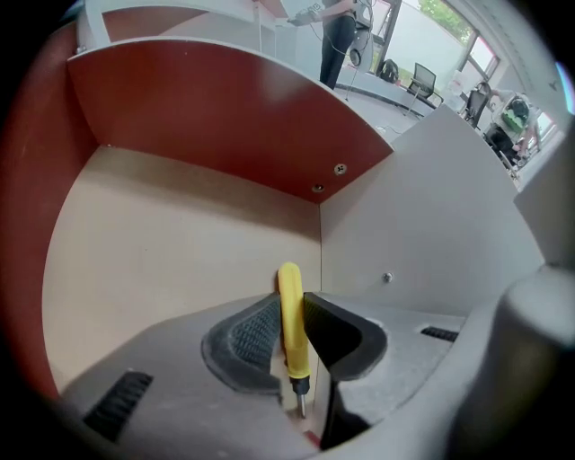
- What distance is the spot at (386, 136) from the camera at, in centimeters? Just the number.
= 104.6
